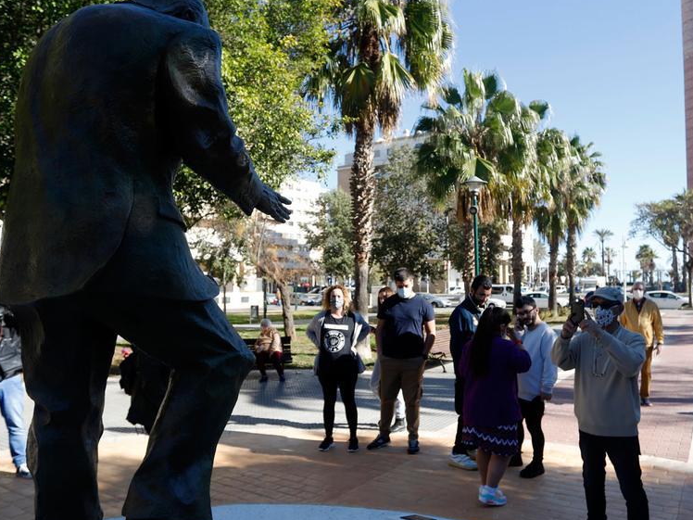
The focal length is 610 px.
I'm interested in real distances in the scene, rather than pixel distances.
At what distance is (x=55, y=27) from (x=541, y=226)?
98.2 ft

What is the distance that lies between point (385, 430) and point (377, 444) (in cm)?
17

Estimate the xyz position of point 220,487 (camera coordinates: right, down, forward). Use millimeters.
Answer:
(-1086, 1982, 5357)

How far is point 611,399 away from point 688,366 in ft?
36.8

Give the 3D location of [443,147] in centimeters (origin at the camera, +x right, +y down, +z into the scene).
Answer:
(290, -333, 1793)

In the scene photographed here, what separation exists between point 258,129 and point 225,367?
1050 centimetres

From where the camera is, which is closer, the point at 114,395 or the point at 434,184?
the point at 114,395

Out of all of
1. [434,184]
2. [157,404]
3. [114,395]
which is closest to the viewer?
[157,404]

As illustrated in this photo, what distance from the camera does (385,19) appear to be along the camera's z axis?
14.3 m

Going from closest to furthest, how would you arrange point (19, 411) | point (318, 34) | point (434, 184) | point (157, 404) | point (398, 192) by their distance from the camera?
point (157, 404) → point (19, 411) → point (318, 34) → point (434, 184) → point (398, 192)

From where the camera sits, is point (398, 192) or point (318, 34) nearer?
point (318, 34)

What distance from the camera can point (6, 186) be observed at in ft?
38.2

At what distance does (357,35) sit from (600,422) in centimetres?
1293

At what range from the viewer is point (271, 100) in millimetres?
12456

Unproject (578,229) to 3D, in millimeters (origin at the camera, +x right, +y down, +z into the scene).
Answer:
(13370, -1758, 34169)

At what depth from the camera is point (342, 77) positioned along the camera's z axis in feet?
48.1

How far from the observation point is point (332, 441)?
6820 mm

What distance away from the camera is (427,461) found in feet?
20.0

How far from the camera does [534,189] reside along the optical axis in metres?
22.6

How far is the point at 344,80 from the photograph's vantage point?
1458 cm

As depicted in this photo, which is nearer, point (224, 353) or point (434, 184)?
point (224, 353)

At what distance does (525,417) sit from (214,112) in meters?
4.71

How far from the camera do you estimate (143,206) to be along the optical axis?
2.23 m
